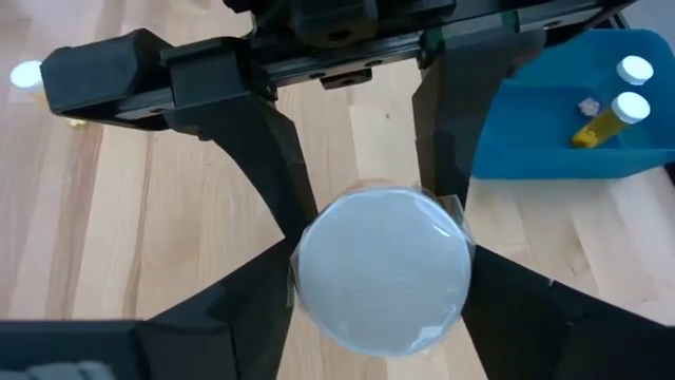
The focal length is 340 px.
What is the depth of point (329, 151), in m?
0.320
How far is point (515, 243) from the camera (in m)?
0.294
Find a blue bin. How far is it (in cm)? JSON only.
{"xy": [535, 119], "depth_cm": 34.5}
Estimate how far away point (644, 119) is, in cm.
31.4
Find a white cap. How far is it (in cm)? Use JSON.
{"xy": [631, 109], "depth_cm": 27.6}
